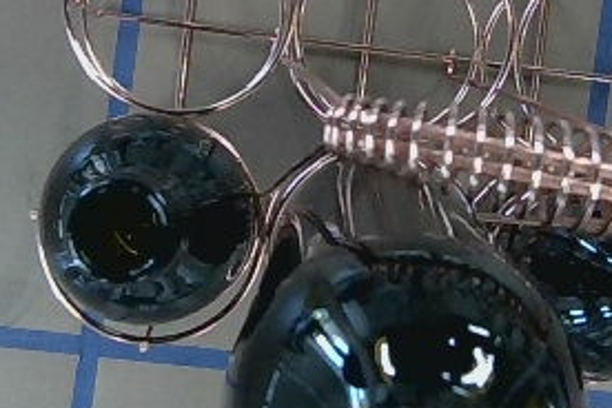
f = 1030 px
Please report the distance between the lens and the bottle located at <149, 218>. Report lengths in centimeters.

25.2

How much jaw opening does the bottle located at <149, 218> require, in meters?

0.074

